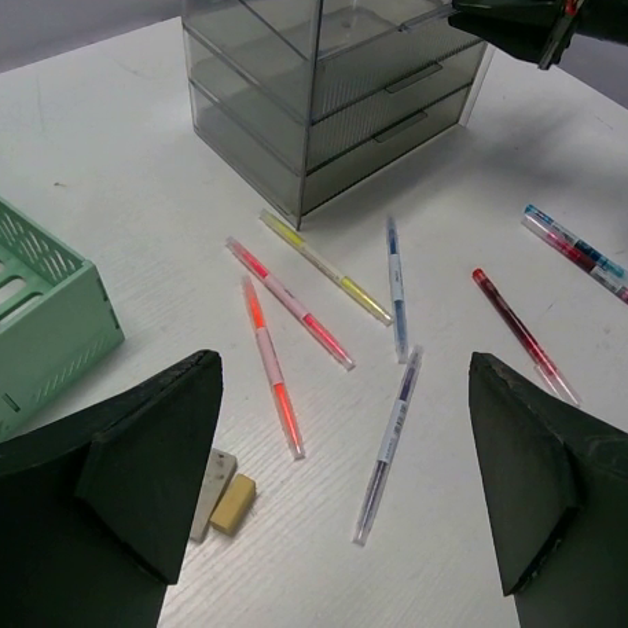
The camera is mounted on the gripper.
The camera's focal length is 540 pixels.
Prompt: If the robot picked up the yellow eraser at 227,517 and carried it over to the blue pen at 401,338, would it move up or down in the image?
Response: up

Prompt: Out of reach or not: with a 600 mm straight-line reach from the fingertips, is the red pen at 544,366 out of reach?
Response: No.

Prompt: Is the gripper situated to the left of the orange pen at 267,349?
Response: No.

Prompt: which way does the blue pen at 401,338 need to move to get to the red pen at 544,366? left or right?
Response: right

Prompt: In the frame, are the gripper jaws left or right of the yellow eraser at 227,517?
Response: right

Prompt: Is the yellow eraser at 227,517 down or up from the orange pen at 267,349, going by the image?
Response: down

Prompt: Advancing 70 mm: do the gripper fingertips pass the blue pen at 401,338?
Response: No.

